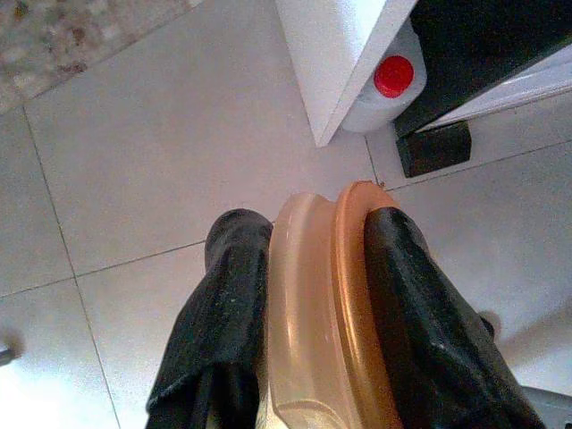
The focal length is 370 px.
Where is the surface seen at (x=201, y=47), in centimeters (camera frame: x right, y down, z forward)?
(-15.5, -29.2, 62.7)

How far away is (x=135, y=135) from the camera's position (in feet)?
2.127

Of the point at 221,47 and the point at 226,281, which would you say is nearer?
the point at 226,281

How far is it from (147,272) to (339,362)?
66.6 cm

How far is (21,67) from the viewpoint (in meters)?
0.646

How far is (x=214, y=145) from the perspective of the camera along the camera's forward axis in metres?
0.638

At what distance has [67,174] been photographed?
662mm

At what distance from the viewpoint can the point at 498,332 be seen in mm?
621

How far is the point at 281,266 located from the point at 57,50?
76.5 centimetres

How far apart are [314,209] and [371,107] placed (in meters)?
0.375

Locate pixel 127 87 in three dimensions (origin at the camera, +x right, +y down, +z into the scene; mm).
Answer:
(-293, -229, 642)

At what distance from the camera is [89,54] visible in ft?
2.099

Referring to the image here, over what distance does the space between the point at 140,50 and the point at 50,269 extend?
1.452 ft

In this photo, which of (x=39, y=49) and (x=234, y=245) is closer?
(x=234, y=245)

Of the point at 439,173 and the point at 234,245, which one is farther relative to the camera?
the point at 439,173

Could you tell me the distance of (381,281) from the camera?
0.233 feet

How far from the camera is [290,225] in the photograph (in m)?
0.088

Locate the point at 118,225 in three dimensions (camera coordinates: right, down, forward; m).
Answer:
(-0.317, 0.022, 0.662)

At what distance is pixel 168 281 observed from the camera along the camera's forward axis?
2.184ft

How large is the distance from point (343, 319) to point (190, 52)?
66.5 cm

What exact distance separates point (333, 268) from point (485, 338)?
0.030m
